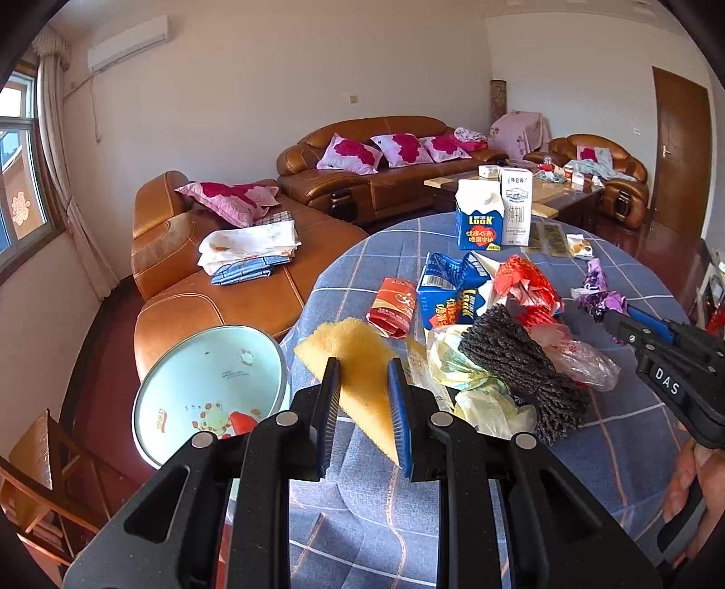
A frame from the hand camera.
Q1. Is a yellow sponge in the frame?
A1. Yep.

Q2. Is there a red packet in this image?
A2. Yep.

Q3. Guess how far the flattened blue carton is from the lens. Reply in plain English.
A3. Looks like 24.3 centimeters.

